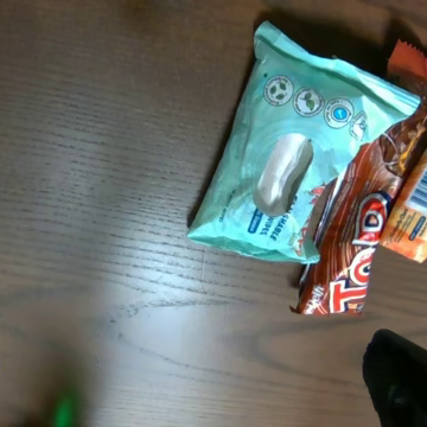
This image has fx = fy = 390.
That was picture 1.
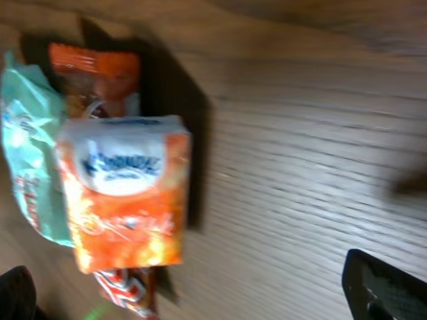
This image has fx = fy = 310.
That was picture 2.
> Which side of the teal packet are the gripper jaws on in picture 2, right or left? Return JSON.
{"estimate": "right"}
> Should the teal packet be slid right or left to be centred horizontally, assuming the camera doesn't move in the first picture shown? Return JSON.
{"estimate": "left"}
